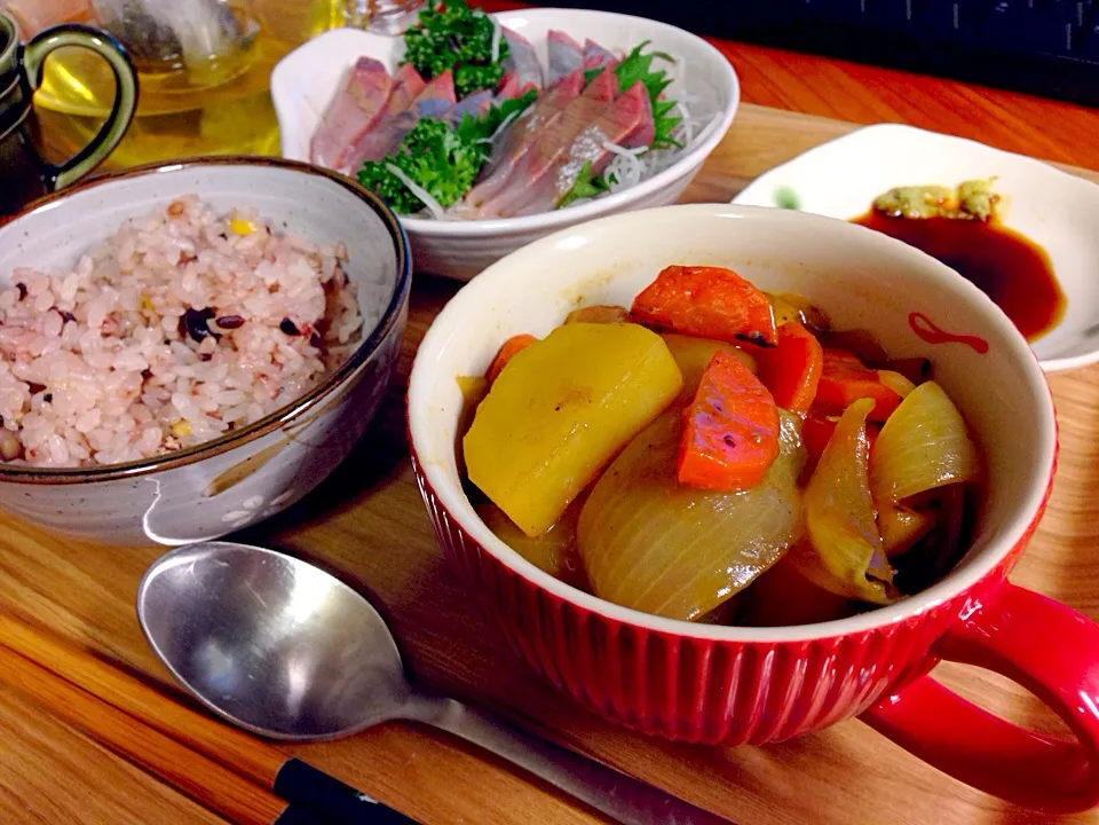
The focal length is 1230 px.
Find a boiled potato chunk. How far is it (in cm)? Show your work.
Pixel: (566, 415)
Edges: (485, 493), (653, 332)
Apparent size = sqrt((653 - 485)^2 + (493 - 332)^2) = 233 px
Actual size: about 4.5 cm
Depth = focal length * actual size / apparent size = 1230 * 4.5 / 233 = 23.8 cm
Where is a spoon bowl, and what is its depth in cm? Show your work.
Pixel: (270, 641)
Edges: (142, 581), (405, 702)
Apparent size = sqrt((405 - 142)^2 + (702 - 581)^2) = 289 px
Actual size: about 6.5 cm
Depth = focal length * actual size / apparent size = 1230 * 6.5 / 289 = 27.7 cm
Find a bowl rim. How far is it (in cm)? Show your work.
Pixel: (704, 630)
Edges: (411, 419), (1052, 479)
Apparent size = sqrt((1052 - 411)^2 + (479 - 419)^2) = 644 px
Actual size: about 11.3 cm
Depth = focal length * actual size / apparent size = 1230 * 11.3 / 644 = 21.6 cm
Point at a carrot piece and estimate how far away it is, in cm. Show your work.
Pixel: (706, 306)
Edges: (640, 293), (774, 319)
Apparent size = sqrt((774 - 640)^2 + (319 - 293)^2) = 136 px
Actual size: about 2.9 cm
Depth = focal length * actual size / apparent size = 1230 * 2.9 / 136 = 26.2 cm
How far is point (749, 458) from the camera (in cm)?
22.4
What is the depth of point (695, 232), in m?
0.276
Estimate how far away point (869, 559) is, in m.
0.217
